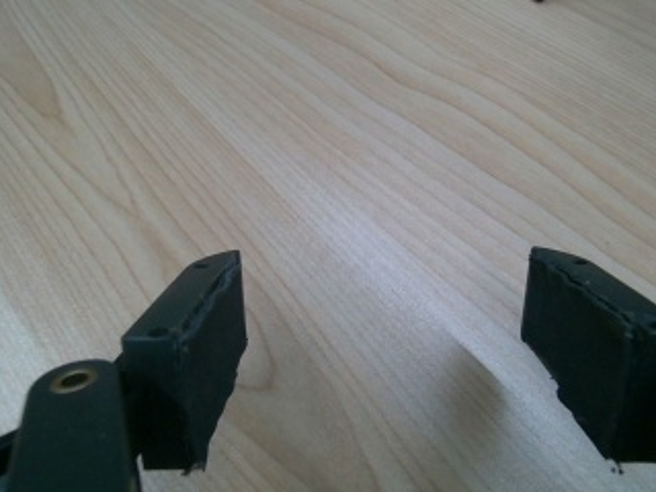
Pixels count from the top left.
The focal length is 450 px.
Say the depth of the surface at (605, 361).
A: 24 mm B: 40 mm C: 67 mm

C

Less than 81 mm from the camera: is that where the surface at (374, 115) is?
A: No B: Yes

A

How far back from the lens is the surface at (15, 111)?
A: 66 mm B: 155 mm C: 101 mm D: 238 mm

B

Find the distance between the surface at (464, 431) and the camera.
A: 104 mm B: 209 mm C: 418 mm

A

